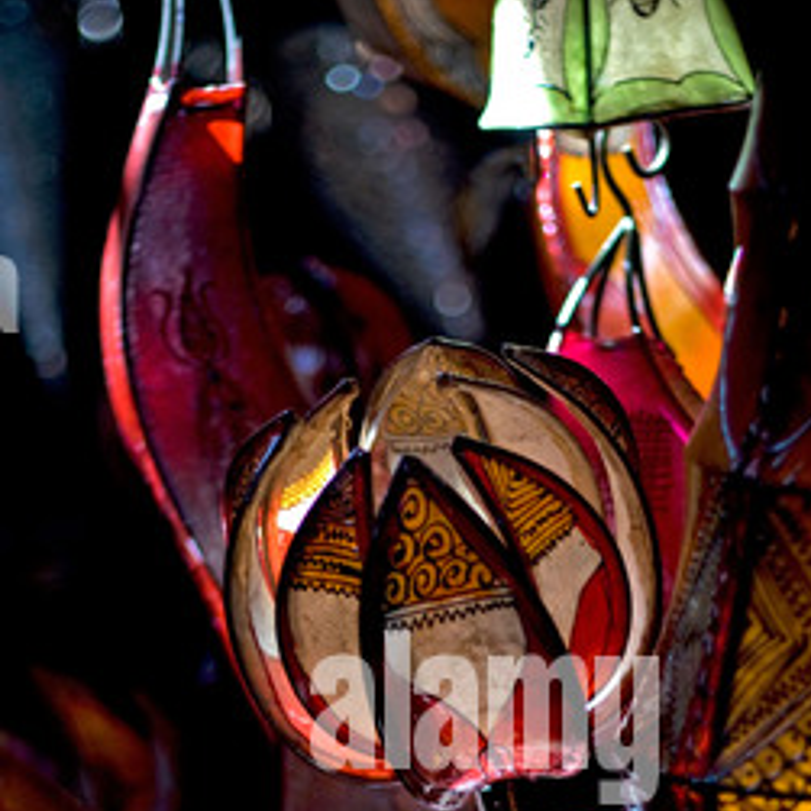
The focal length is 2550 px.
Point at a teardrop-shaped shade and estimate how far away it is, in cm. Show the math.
Location: (185, 315)
Endpoints: (172, 82), (218, 625)
Size in the image = sqrt((218 - 172)^2 + (625 - 82)^2) = 545 px
Physical size ≈ 31.8 cm
Depth = focal length * physical size / size in the image = 2550 * 31.8 / 545 = 148.8 cm
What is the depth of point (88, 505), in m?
1.829
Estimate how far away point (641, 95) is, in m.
1.165
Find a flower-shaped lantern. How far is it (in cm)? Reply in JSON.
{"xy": [453, 651], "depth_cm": 103.3}
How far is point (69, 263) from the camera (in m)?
1.702
